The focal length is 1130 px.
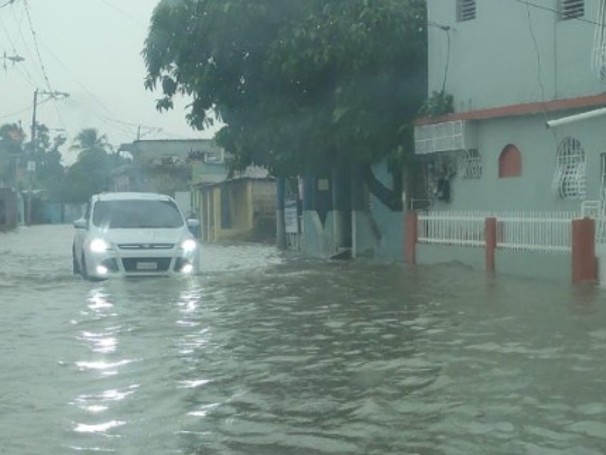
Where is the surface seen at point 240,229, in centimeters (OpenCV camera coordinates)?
(-264, 9, 4788)

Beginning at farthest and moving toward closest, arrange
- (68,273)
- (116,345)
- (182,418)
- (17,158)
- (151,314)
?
(17,158)
(68,273)
(151,314)
(116,345)
(182,418)

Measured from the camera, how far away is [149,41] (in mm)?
26843

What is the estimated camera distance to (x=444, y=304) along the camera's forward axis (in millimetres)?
15343

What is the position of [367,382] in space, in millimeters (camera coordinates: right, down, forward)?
(538, 1281, 9352)

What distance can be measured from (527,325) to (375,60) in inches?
522

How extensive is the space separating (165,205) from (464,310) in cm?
778

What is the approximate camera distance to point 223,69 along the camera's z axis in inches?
1035

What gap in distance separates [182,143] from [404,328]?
67168mm

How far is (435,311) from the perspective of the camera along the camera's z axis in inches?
572

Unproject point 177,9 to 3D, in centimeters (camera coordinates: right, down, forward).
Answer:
(-286, -497, 2570)

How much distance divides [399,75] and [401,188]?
9.04 feet

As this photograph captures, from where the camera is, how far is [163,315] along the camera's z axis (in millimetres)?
14275

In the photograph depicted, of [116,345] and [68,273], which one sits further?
[68,273]

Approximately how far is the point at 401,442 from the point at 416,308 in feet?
25.8

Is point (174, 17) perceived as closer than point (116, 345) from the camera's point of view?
No

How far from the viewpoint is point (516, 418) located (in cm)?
775

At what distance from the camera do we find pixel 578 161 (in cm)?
2051

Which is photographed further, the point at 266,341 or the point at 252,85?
the point at 252,85

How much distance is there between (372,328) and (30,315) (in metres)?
4.71

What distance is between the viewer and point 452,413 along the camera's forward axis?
26.3ft

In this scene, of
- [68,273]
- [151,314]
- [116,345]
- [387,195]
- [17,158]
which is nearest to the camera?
[116,345]

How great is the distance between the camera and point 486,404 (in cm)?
827
